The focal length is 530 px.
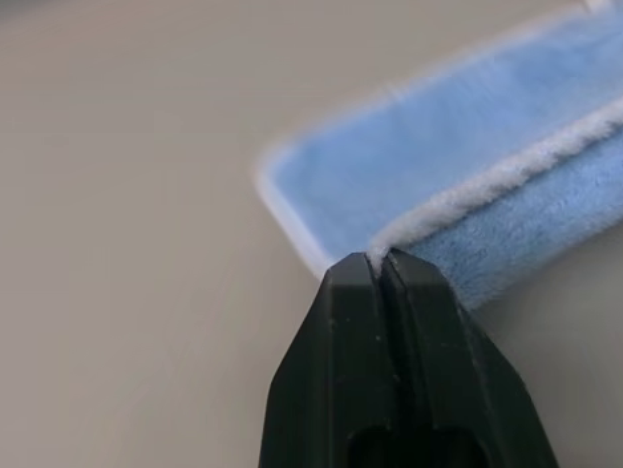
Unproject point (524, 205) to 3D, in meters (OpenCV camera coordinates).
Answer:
(0.042, -0.006, 0.103)

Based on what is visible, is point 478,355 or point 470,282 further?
point 470,282

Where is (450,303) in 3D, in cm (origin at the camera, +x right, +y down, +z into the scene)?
(1.9, 1.0, 7.2)

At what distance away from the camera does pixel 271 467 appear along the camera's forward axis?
5.8cm

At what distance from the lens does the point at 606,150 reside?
107mm

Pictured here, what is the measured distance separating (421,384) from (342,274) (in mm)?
25

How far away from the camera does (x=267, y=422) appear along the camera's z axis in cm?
6.3

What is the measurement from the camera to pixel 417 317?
0.070 m

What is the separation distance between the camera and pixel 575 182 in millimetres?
106

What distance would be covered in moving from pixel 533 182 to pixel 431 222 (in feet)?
0.080

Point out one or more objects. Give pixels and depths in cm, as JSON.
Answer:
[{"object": "white edging", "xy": [524, 164], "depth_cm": 10.2}]

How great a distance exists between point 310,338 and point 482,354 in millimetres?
23

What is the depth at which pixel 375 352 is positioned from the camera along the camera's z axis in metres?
0.066

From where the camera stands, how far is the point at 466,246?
0.332ft

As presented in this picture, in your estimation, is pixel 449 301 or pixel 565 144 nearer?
pixel 449 301

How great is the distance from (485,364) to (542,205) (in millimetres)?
51

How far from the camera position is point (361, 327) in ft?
0.230
